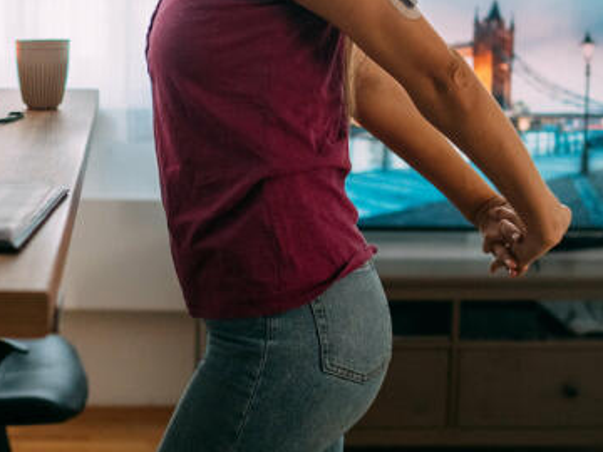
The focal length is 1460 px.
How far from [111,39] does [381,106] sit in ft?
6.55

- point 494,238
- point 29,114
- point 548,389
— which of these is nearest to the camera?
point 494,238

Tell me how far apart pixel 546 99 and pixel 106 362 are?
1.26 meters

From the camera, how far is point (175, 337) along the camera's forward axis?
370 centimetres

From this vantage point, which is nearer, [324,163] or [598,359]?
[324,163]

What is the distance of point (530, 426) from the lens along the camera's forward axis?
10.9ft

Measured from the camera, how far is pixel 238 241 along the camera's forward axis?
1.29 meters

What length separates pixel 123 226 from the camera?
353 centimetres

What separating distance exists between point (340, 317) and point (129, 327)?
2.42 meters

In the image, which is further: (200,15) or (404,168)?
(404,168)

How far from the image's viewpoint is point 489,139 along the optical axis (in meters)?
1.30

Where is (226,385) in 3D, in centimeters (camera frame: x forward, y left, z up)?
(131, 7, -14)

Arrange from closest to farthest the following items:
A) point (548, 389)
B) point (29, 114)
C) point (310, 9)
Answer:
1. point (310, 9)
2. point (29, 114)
3. point (548, 389)

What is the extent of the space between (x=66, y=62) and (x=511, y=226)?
3.06 ft

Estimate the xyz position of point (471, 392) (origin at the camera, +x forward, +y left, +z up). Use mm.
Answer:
(3277, -372, -369)

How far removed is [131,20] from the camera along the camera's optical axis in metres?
3.48

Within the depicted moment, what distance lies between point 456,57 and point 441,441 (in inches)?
82.9

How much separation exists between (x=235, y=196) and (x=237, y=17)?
0.51 feet

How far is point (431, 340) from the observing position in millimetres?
3247

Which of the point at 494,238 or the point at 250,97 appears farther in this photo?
the point at 494,238

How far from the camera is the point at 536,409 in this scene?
3308mm

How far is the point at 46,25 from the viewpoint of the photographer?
11.3ft

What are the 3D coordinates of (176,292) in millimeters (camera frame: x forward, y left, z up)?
(3588, 309, -163)
